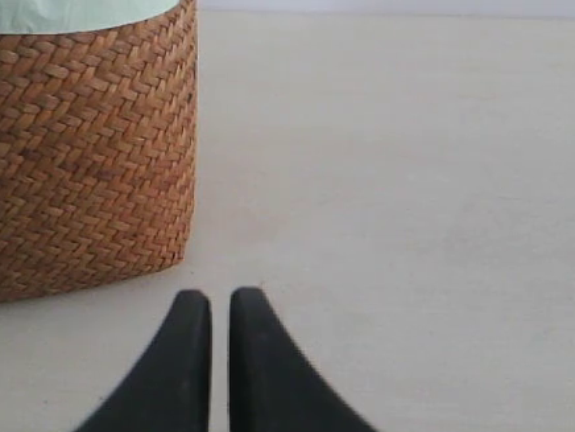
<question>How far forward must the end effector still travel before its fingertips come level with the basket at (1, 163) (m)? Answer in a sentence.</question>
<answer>Projected onto the approach axis, the distance from the fingertips to the basket at (1, 163) comes to 0.159 m.</answer>
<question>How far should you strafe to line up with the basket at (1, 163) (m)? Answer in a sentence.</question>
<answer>Seen from the wrist camera, the basket at (1, 163) is offset from the fingertips by 0.093 m left.</answer>
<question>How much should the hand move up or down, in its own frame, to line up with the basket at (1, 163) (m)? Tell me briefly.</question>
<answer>Move 0.026 m down.</answer>
